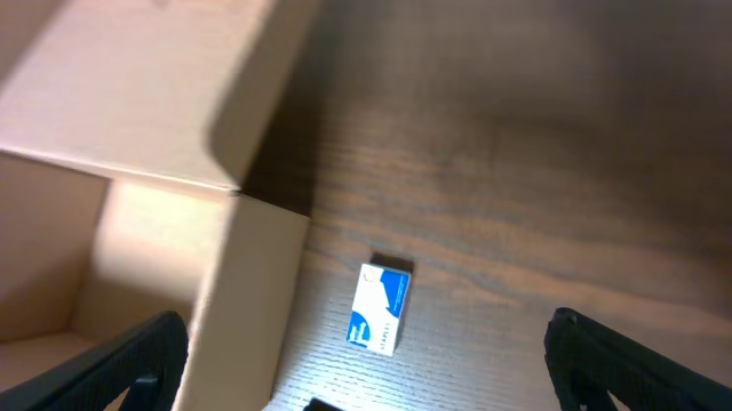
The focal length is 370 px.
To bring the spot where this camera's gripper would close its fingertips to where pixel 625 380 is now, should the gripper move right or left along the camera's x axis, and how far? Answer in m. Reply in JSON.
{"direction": "right", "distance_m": 0.049}

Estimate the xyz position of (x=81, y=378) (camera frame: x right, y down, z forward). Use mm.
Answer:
(-48, 30, 62)

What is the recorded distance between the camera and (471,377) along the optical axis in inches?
8.98

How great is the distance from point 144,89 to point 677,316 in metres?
0.326

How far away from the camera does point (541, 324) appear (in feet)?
0.732

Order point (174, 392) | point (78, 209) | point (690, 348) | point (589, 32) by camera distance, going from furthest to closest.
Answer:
point (78, 209)
point (589, 32)
point (690, 348)
point (174, 392)

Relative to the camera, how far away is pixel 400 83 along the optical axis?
26.5 cm

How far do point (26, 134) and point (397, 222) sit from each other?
22.8cm

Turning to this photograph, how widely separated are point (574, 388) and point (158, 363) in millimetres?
95

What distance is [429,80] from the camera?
260mm

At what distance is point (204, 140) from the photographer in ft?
0.492

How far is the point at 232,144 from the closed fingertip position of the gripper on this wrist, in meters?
0.111

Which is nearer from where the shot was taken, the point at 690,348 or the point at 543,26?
the point at 690,348

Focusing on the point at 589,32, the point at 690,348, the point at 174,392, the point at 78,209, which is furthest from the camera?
the point at 78,209

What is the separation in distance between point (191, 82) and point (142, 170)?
5.5 cm

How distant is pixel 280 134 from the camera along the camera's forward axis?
0.281m

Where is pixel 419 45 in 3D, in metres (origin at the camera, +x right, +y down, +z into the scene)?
(0.041, -0.114, 0.265)

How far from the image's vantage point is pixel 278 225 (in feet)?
0.721

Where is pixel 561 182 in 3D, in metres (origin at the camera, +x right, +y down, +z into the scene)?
(0.124, -0.014, 0.231)

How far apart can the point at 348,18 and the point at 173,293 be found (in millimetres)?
250

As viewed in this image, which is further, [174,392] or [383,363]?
[383,363]

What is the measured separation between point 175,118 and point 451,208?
0.564 ft

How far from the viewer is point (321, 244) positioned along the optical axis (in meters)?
0.262

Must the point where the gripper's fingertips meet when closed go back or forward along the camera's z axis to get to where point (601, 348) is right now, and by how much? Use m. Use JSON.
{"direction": "back", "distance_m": 0.021}

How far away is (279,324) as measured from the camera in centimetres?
24.9

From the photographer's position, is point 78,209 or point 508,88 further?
point 78,209

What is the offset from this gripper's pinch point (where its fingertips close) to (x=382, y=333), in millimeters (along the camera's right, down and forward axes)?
(13, 46, 136)
